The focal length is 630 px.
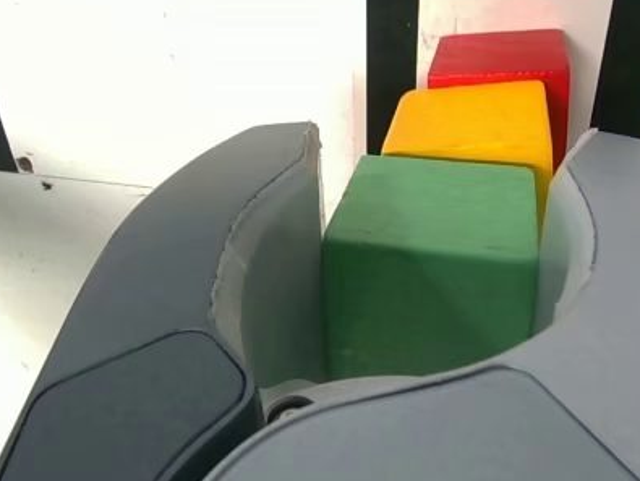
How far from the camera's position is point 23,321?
1.183ft

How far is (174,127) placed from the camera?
262mm

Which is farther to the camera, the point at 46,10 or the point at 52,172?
the point at 52,172

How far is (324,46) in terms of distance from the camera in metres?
0.23

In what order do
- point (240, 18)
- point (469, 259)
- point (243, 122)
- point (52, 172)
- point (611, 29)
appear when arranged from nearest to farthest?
point (469, 259)
point (611, 29)
point (240, 18)
point (243, 122)
point (52, 172)

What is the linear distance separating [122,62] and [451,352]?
19.1 centimetres

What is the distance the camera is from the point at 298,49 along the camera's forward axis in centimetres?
22.9

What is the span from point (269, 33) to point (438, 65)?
7.1 centimetres

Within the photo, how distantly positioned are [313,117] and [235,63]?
36mm

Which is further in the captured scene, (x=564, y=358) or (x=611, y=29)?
(x=611, y=29)

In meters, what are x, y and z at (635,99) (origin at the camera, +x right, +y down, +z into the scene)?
(0.107, -0.048, 0.210)

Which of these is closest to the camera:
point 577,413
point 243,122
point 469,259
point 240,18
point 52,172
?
point 577,413

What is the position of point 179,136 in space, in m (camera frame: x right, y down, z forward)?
(-0.059, -0.044, 0.264)

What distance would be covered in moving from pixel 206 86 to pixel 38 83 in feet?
0.26

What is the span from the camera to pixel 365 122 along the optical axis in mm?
239

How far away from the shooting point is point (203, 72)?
24.4 centimetres

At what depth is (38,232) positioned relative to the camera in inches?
12.51

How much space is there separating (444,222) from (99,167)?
0.677 ft

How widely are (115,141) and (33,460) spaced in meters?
0.23

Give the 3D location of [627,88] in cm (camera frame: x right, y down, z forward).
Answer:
(10.3, -5.1, 20.9)

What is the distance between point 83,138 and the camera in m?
0.28

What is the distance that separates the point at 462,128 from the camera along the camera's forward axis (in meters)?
0.16

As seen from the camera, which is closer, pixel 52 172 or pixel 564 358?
pixel 564 358
